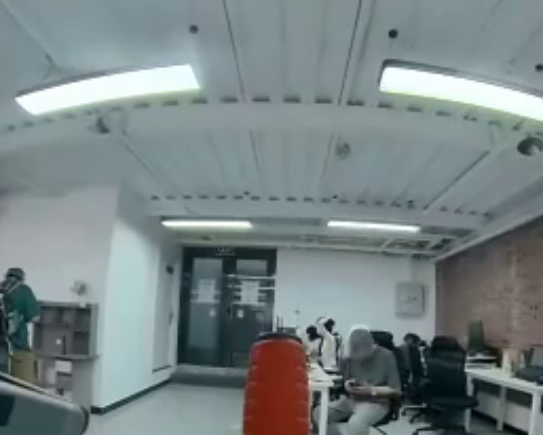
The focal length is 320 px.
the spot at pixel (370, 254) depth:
506 cm
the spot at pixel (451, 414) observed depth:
278 cm
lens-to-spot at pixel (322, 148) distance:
324 cm
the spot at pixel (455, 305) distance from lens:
450 cm
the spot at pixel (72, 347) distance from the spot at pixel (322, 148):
350 cm
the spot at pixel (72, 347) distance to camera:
316 cm
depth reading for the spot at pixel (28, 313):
246 cm
